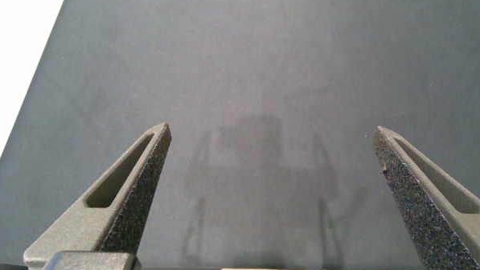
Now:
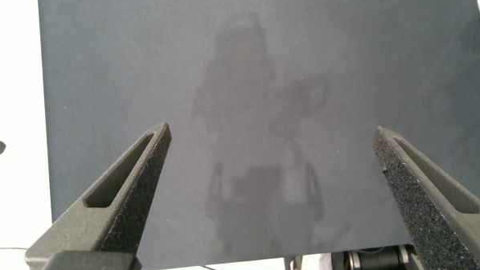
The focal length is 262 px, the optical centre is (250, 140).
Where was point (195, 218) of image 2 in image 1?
[169, 191]
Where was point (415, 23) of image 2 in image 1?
[445, 24]
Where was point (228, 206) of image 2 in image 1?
[215, 181]
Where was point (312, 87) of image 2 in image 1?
[333, 66]
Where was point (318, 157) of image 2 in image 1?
[337, 138]
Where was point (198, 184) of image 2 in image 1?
[183, 148]
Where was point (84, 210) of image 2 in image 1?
on the gripper
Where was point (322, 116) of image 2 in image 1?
[344, 95]
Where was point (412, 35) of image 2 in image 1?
[443, 33]
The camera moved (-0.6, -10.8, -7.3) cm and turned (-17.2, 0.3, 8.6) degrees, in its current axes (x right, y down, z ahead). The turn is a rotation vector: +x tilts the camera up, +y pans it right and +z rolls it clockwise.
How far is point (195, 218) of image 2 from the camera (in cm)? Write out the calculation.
Same point in image 1: (169, 191)
Lens distortion: small
Corrected for the turn = (169, 191) rotated by (17.2, -0.3, -8.6) degrees = (172, 123)
Shift in y = 123 - 218 = -95 px
Pixels from centre = 123 - 140 = -17 px
Depth = (focal length * move down - pixels from centre * move ahead) / shift = (262 * (-10.8) - (-17) * (-7.3)) / (-95) = (-2829.6 - 124.1) / (-95) = -2953.7 / (-95) = 31.1 cm
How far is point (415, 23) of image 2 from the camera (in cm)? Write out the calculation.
Same point in image 1: (445, 24)
Lens distortion: small
Corrected for the turn = (445, 24) rotated by (17.2, -0.3, -8.6) degrees = (458, -125)
Shift in y = -125 - 23 = -148 px
Pixels from centre = -125 - 140 = -265 px
Depth = (focal length * move down - pixels from centre * move ahead) / shift = (262 * (-10.8) - (-265) * (-7.3)) / (-148) = (-2829.6 - 1934.5) / (-148) = -4764.1 / (-148) = 32.2 cm
